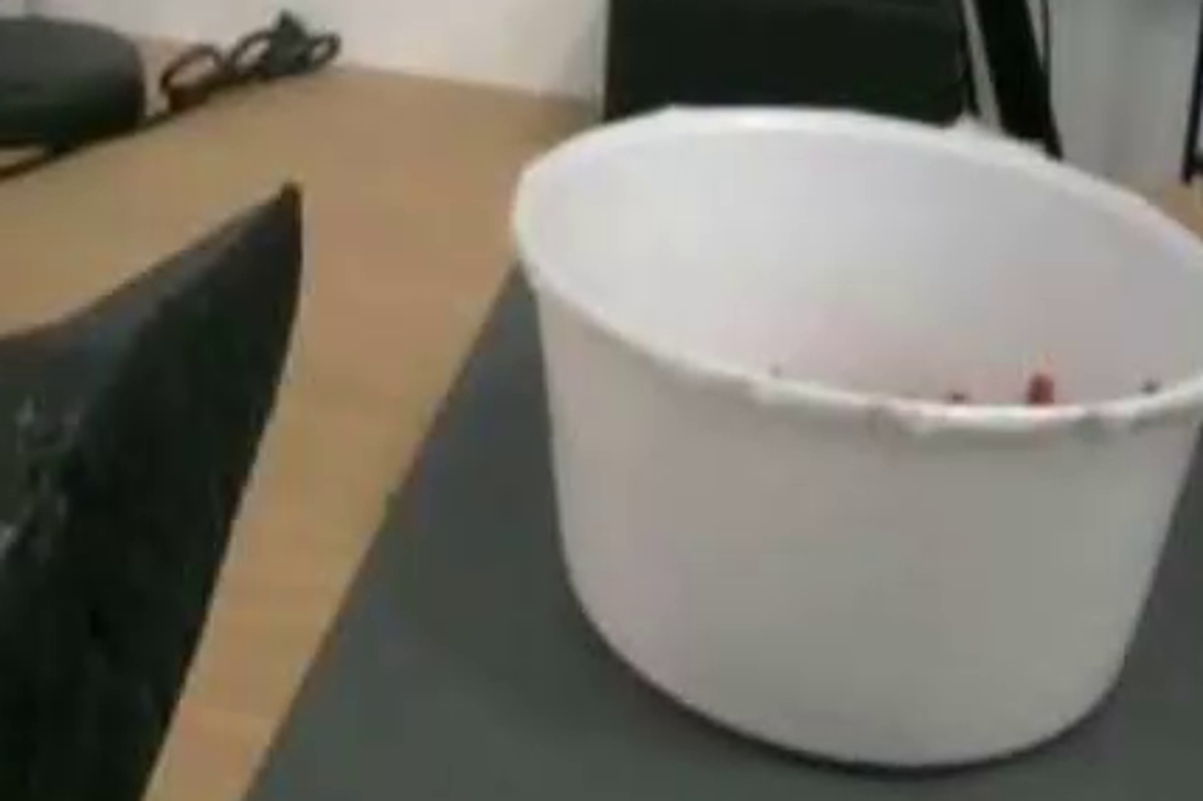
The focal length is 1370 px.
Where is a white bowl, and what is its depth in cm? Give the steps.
Location: (875, 571)
Opposite edges: (538, 297), (1159, 552)
Apparent span = √((1159 − 538)² + (552 − 297)²) = 671 px
Real span ≈ 17.9 cm
Depth = focal length × real span / apparent span = 1370 × 17.9 / 671 = 36.5 cm
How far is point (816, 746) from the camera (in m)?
0.370
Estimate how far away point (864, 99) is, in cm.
77.7
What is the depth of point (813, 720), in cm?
36.7
